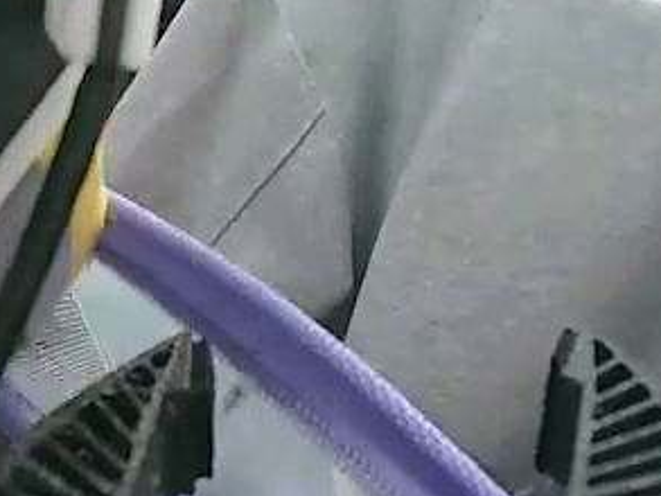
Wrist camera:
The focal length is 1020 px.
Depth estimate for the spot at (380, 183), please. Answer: 68.0 cm.
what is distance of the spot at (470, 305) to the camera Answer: 61.7 cm.
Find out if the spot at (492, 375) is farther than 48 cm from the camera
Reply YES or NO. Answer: YES.
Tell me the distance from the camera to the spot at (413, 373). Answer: 63.3 cm.
